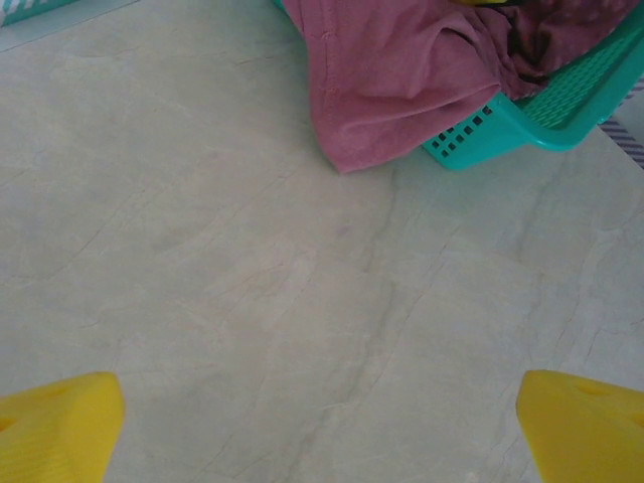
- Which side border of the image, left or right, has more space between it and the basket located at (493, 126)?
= left
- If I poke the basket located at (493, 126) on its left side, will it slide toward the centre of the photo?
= no
